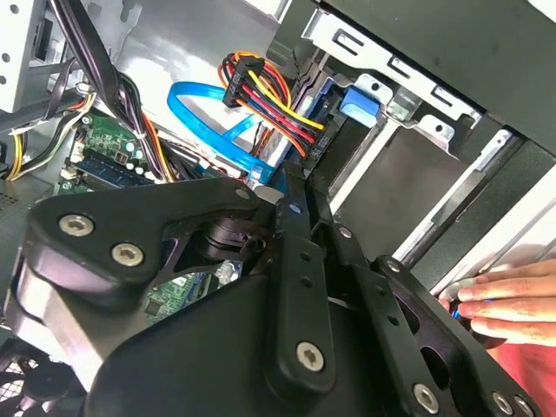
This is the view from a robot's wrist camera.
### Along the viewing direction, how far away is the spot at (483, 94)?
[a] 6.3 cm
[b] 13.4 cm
b

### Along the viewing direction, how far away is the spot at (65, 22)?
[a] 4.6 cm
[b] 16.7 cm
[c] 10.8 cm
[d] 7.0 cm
b

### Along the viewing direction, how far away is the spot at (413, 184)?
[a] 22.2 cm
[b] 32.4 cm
a

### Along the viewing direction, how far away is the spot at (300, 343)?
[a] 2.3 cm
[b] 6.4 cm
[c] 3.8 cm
b

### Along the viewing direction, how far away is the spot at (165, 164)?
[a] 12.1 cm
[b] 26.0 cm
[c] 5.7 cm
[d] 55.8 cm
b

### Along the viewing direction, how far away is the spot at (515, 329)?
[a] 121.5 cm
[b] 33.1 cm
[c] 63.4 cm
b

